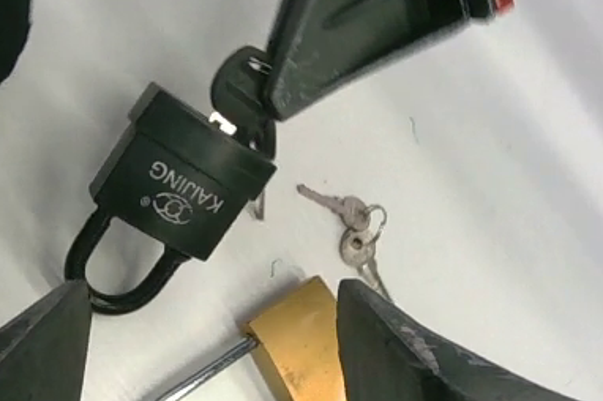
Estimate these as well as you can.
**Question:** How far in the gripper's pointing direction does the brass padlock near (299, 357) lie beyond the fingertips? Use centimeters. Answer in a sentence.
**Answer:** The along-axis distance from the fingertips to the brass padlock near (299, 357) works out to 4.0 cm.

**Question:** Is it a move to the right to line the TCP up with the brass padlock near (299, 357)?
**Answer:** Yes.

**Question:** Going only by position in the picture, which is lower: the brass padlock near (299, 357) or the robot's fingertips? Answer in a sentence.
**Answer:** The brass padlock near (299, 357) is lower in the picture.

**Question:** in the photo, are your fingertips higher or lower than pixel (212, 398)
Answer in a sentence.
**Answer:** In the photo, the fingertips appear higher than pixel (212, 398).

